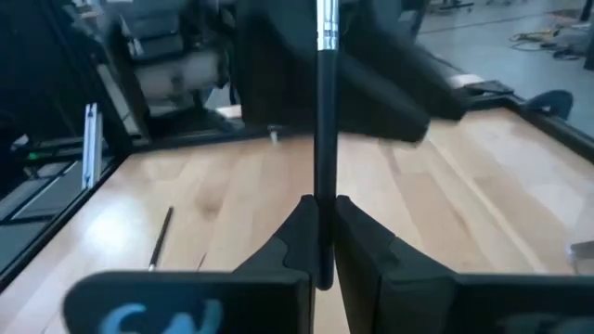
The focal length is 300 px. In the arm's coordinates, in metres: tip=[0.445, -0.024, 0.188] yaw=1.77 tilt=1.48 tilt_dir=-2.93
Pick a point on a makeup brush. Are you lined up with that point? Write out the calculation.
Makeup brush: pixel (325, 111)
Going straight down, the gripper lands at: (324, 214)
Error right in the image ≈ 0.004 m
Error up in the image ≈ 0.013 m
Image right, in the arm's axes = (cos(yaw), sin(yaw)) = (cos(1.77), sin(1.77)) = (-0.198, 0.980)
Image up, in the arm's axes = (-sin(yaw), cos(yaw)) = (-0.980, -0.198)
Move = error right × image right + error up × image up = 0.004 × (-0.198, 0.980) + 0.013 × (-0.980, -0.198) = (-0.014, 0.001) m
New position = tip + move = (0.445, -0.024) + (-0.014, 0.001) = (0.431, -0.023) m
Length of the move = √((-0.014)² + 0.001²) = 0.014 m
Lined up (within 0.02 m)? 0.014 < 0.02, so yes
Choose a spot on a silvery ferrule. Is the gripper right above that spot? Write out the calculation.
Silvery ferrule: pixel (325, 32)
Going straight down, the gripper lands at: (324, 214)
Error right in the image ≈ 0.007 m
Error up in the image ≈ 0.022 m
Image right, in the arm's axes = (cos(yaw), sin(yaw)) = (cos(1.77), sin(1.77)) = (-0.198, 0.980)
Image up, in the arm's axes = (-sin(yaw), cos(yaw)) = (-0.980, -0.198)
Move = error right × image right + error up × image up = 0.007 × (-0.198, 0.980) + 0.022 × (-0.980, -0.198) = (-0.023, 0.003) m
New position = tip + move = (0.445, -0.024) + (-0.023, 0.003) = (0.422, -0.021) m
Length of the move = √((-0.023)² + 0.003²) = 0.023 m
Lined up (within 0.02 m)? 0.023 ≥ 0.02, so no
